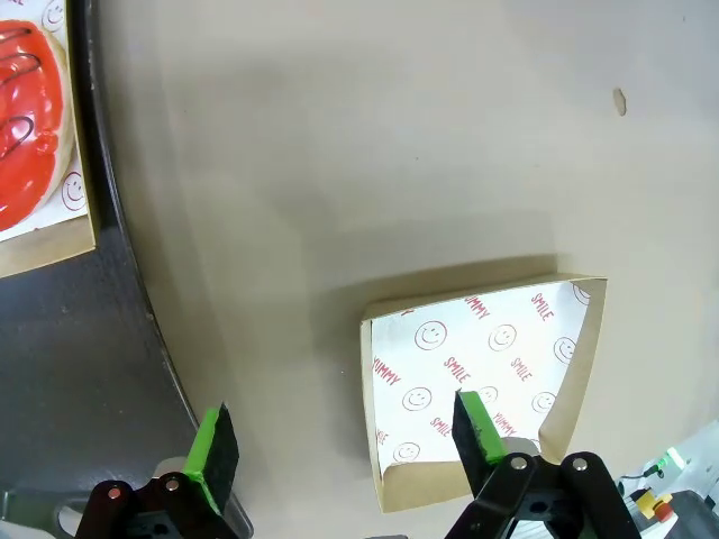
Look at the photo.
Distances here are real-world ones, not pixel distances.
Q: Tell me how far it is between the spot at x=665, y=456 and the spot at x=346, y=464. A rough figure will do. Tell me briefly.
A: Best guess: 64 cm.
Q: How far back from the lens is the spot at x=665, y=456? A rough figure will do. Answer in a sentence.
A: That's 51 cm.
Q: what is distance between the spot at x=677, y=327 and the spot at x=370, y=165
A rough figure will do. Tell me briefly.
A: roughly 28 cm
